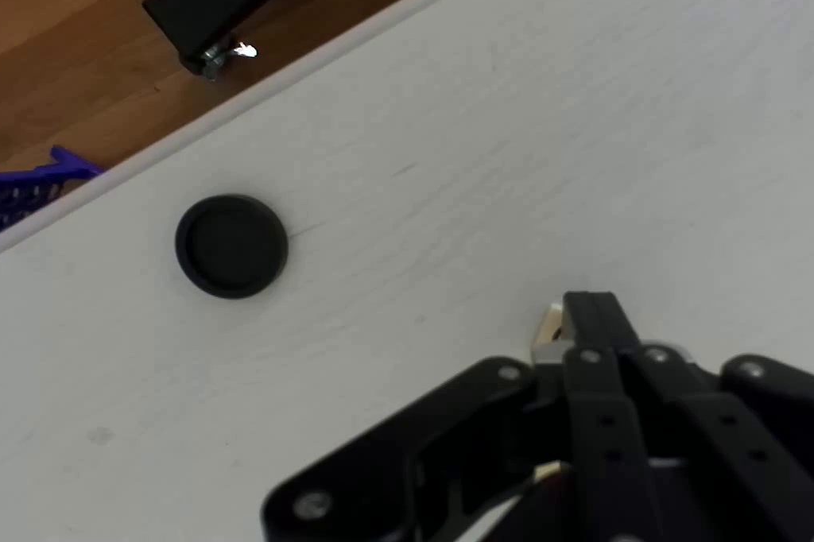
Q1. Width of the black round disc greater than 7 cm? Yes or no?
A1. No

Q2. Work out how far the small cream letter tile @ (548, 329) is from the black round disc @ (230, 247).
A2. ~9.8 cm

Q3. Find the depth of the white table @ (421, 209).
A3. ~17.3 cm

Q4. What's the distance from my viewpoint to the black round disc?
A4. ~17.3 cm

